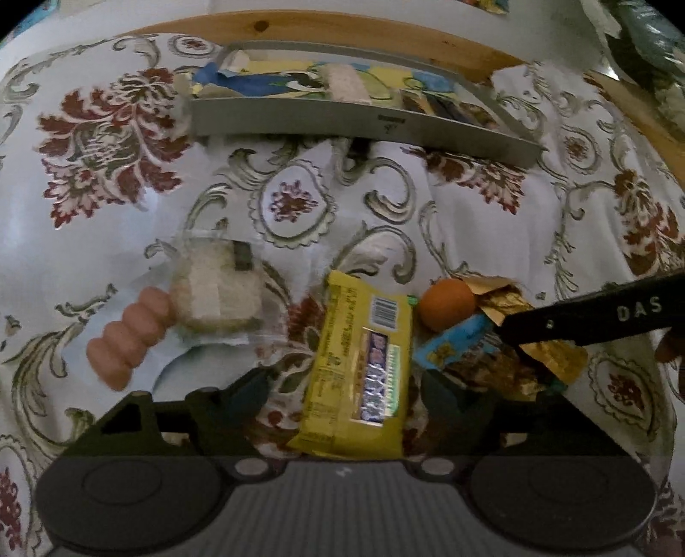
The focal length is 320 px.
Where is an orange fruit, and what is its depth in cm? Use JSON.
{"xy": [448, 302], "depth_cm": 18.8}
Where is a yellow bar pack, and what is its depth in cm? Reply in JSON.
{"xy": [355, 401], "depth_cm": 14.7}
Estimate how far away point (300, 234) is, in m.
0.198
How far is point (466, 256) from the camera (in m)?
0.238
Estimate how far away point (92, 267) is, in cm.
15.5
